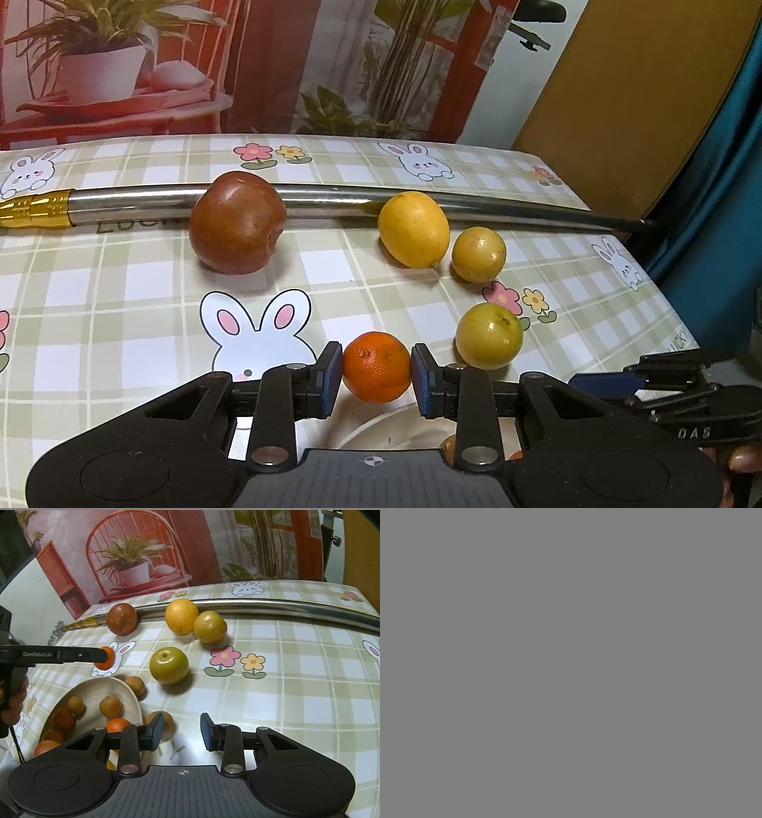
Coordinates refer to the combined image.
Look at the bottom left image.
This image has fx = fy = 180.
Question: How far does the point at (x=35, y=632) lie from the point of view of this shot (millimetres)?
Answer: 1078 mm

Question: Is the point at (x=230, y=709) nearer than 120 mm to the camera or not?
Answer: nope

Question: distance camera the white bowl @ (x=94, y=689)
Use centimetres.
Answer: 24.8 cm

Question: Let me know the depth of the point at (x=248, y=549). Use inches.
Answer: 17.7 in

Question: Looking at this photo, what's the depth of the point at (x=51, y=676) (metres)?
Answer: 0.368 m

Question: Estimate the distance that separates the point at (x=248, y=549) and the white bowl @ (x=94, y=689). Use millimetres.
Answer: 598 mm

